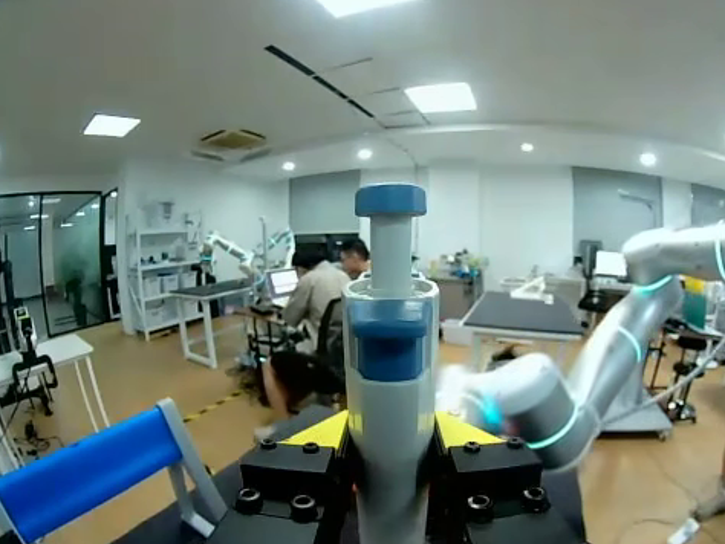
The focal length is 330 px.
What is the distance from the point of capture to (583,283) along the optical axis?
4010mm

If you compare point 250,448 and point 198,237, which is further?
point 198,237

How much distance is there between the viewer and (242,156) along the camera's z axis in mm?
4728

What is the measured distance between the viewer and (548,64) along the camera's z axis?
1828mm

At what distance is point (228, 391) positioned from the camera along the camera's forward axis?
2.440m

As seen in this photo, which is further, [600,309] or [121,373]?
[600,309]

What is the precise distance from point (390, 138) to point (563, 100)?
218.9 cm

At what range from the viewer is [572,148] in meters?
3.441

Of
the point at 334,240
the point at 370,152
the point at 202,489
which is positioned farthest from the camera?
the point at 334,240

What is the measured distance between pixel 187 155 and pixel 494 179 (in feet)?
15.831

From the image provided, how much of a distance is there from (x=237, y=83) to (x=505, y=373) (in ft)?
9.710

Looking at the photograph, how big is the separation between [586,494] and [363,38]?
3.074 m

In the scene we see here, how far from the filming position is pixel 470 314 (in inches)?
76.52

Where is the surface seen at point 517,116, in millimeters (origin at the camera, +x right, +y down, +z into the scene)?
(1685, -1770, 3035)

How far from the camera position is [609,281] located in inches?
150.36

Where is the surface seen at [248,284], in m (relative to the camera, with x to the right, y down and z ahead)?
(-1.268, 0.133, 3.462)

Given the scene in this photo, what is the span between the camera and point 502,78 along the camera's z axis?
7.320 ft
